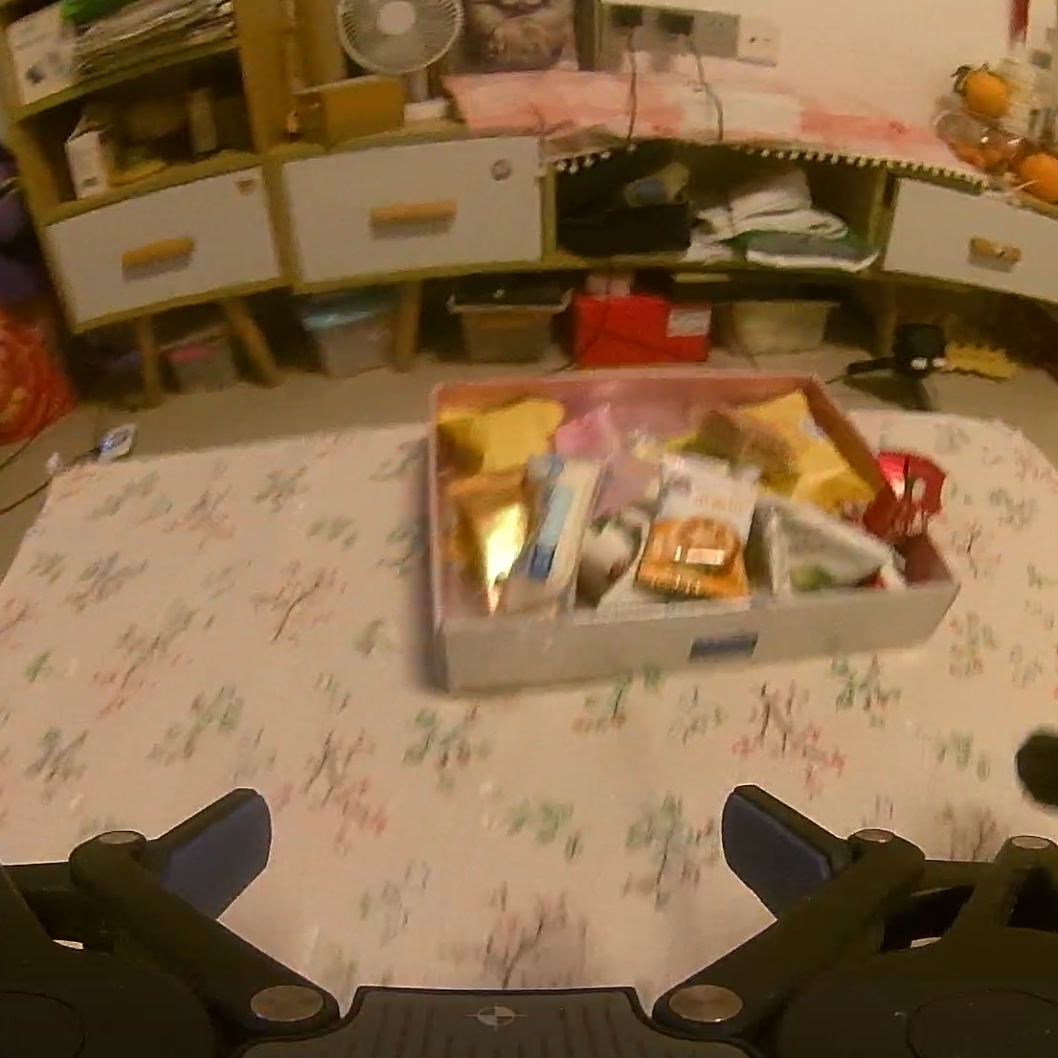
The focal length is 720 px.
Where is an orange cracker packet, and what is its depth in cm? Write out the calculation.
Pixel: (692, 557)
Endpoints: (654, 519), (746, 541)
Span in pixels = sqrt((746 - 654)**2 + (541 - 519)**2) = 95 px
Physical span ~ 4.2 cm
Depth = focal length * physical span / span in pixels = 720 * 4.2 / 95 = 31.8 cm
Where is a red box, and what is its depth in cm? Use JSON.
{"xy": [641, 326], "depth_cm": 106.1}
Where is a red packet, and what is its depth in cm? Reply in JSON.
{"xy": [904, 504], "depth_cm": 30.7}
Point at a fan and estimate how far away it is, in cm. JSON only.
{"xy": [399, 22], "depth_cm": 75.3}
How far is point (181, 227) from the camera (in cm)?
85.9
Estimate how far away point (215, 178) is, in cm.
81.3
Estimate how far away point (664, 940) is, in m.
0.245
